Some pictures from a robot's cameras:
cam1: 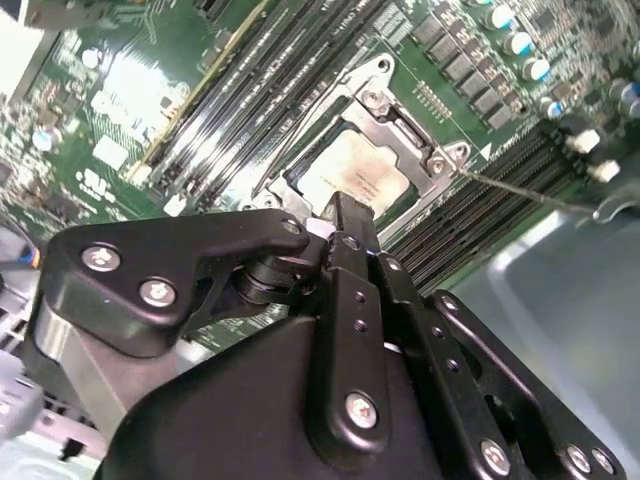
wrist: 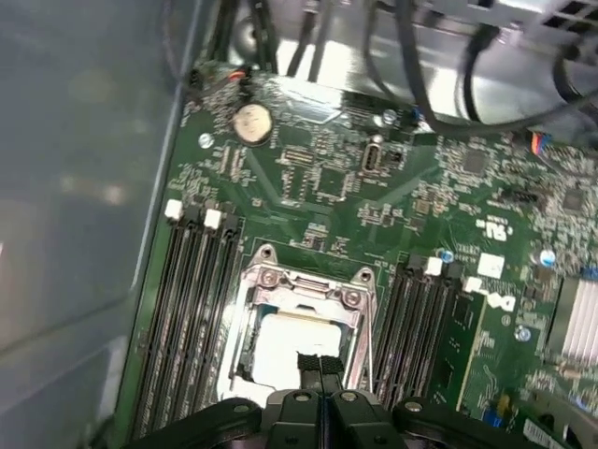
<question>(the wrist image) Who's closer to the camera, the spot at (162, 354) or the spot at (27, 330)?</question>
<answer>Closer: the spot at (27, 330)</answer>
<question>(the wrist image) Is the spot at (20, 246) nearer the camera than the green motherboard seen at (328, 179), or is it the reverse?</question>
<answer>Looks like the spot at (20, 246).</answer>
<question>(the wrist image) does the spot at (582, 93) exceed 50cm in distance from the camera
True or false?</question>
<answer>False</answer>
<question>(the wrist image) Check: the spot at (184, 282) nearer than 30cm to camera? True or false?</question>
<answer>True</answer>
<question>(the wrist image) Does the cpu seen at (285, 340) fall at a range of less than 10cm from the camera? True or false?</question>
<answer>False</answer>
